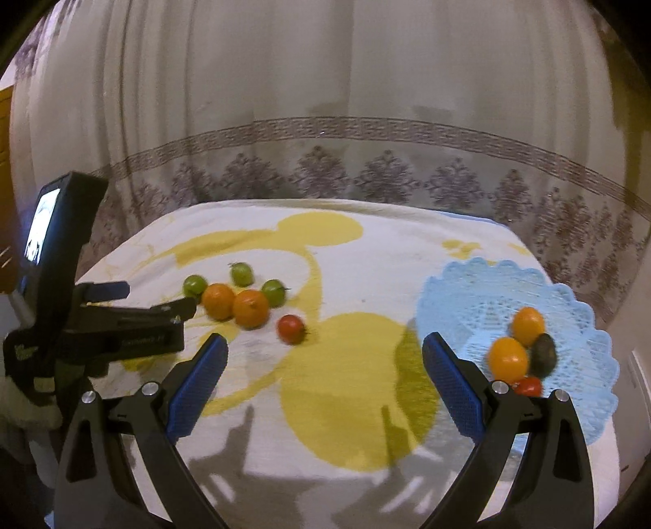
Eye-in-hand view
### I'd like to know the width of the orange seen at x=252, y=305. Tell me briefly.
Around 3.7 cm across.

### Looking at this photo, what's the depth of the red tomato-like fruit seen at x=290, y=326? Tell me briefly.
The camera is 22.5 cm from the red tomato-like fruit seen at x=290, y=326.

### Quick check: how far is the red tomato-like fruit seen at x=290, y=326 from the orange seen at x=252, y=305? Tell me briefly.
I'd say 4.5 cm.

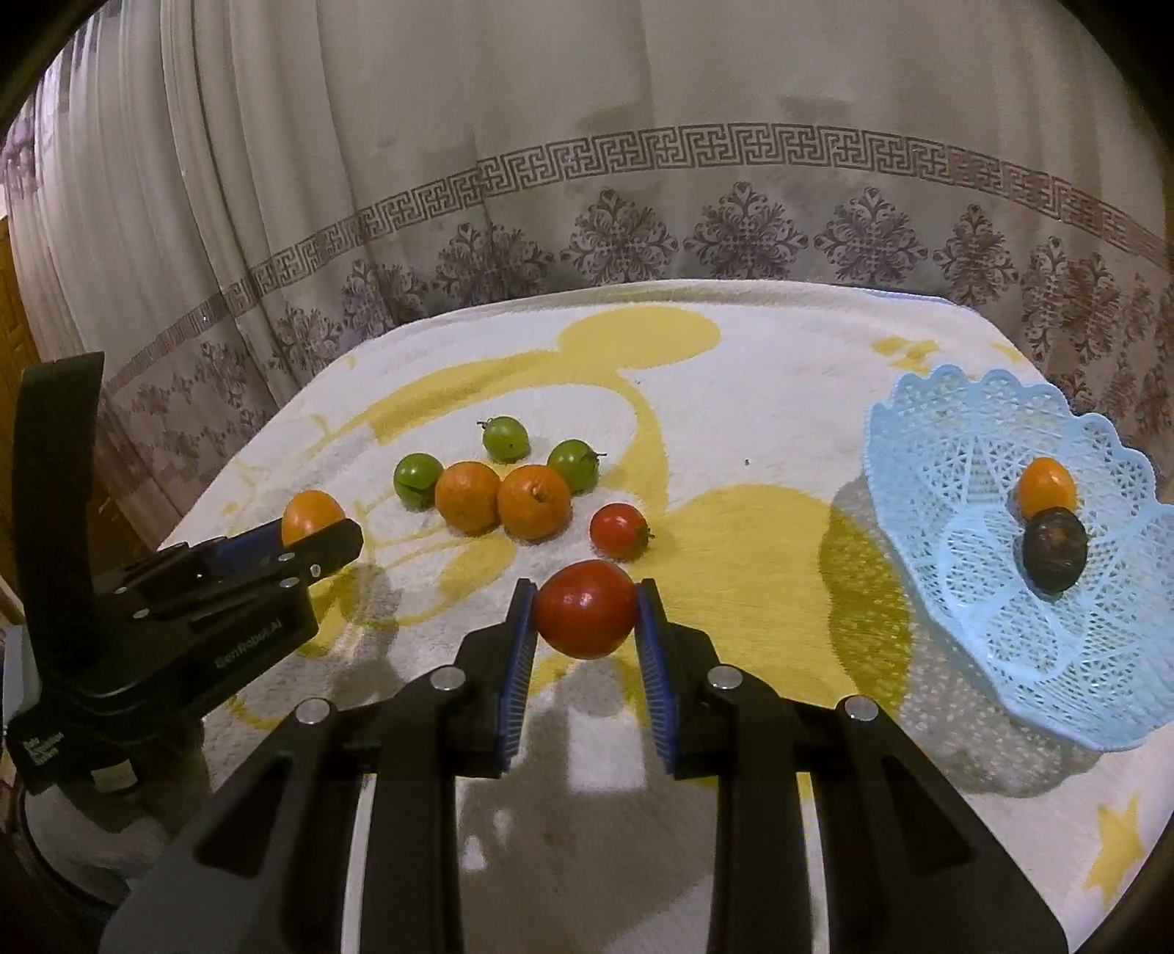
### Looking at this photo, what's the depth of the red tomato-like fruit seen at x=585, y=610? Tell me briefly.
The camera is 11.0 cm from the red tomato-like fruit seen at x=585, y=610.

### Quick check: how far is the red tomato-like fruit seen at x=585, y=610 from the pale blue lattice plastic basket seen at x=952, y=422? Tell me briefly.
I'd say 22.5 cm.

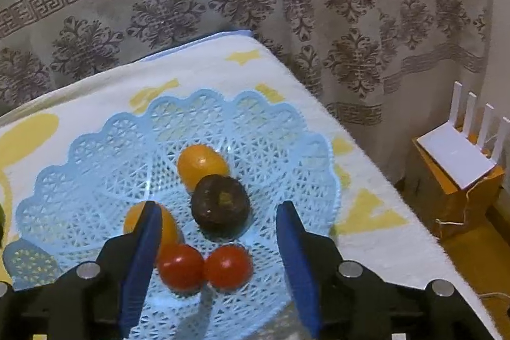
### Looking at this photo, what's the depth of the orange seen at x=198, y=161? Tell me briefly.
The camera is 22.7 cm from the orange seen at x=198, y=161.

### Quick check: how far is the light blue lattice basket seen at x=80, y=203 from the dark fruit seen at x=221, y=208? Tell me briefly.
I'd say 12.0 cm.

